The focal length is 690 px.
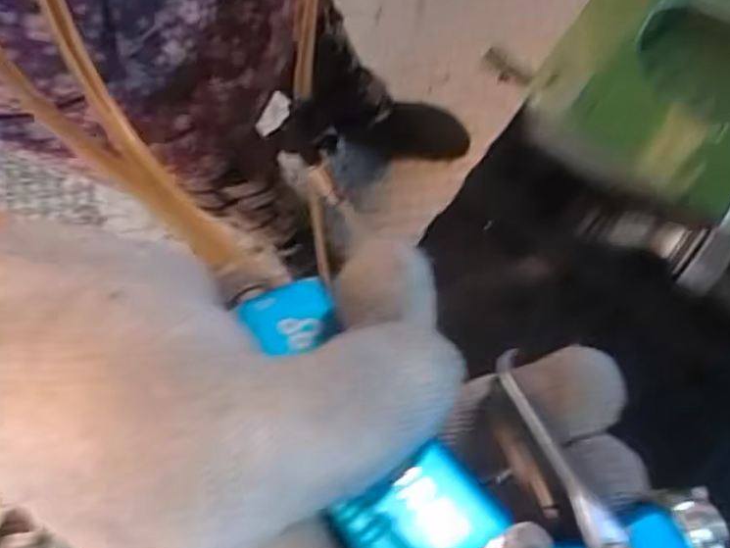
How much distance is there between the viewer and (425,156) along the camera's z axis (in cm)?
130.4

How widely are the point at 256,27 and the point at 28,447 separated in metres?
0.623

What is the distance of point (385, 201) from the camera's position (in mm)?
1291

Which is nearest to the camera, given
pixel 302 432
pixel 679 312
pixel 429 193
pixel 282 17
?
pixel 302 432

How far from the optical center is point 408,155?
131.6cm

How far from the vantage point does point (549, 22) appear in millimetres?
1380

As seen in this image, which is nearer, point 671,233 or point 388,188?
point 671,233

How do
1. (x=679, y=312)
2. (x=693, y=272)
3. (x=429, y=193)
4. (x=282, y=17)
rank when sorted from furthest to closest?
(x=429, y=193) → (x=282, y=17) → (x=679, y=312) → (x=693, y=272)

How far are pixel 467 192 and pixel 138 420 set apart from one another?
17.77 inches

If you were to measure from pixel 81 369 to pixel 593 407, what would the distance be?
121 mm

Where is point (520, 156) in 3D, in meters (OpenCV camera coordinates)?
(0.126, -0.095, 0.543)

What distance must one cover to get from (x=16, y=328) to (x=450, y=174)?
1.156 metres

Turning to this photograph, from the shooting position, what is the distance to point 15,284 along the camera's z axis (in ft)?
0.526

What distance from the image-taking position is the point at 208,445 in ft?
0.426

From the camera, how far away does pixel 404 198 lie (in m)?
1.283

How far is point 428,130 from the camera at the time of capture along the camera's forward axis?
1.328 meters

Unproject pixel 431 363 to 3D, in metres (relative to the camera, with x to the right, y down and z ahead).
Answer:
(0.015, 0.020, 0.153)

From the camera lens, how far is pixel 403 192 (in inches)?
50.70

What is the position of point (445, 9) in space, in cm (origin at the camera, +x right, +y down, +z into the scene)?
(16.9, -54.2, 140.1)

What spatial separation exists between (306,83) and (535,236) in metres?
0.212

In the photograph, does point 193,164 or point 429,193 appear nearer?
point 193,164

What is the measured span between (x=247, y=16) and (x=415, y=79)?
714mm

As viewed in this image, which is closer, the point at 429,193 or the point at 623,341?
the point at 623,341
